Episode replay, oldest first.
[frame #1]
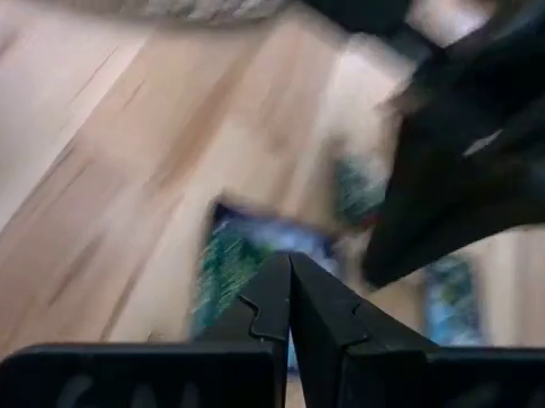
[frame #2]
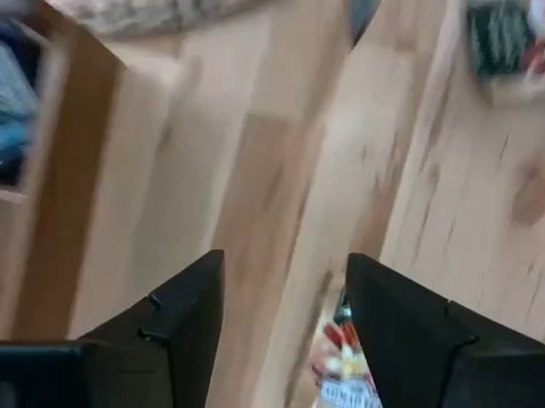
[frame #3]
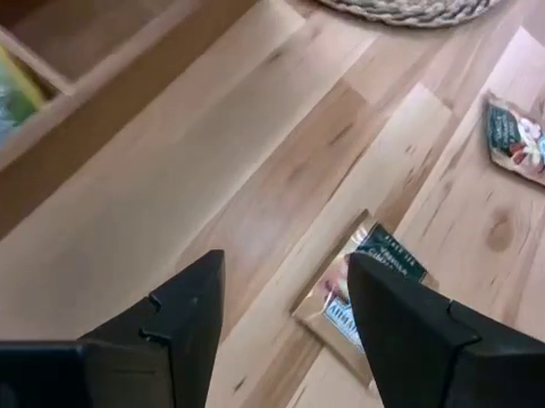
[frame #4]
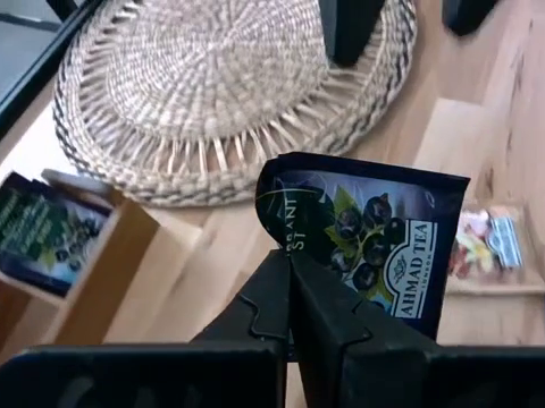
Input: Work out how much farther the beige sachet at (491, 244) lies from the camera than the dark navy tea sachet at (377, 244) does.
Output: 121 millimeters
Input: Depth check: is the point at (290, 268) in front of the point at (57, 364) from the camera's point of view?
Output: no
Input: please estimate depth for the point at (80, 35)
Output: 435 millimeters
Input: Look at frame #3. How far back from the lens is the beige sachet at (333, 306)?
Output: 196 millimeters
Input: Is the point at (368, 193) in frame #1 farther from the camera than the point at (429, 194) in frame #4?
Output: yes
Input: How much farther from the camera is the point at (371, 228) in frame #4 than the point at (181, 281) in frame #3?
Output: 33 millimeters
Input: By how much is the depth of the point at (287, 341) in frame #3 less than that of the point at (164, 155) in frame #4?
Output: 140 millimeters
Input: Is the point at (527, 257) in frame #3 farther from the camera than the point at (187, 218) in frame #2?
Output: yes
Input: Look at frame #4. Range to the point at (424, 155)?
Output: 280 millimeters
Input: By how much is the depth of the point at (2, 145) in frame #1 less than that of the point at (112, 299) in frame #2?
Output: 89 millimeters
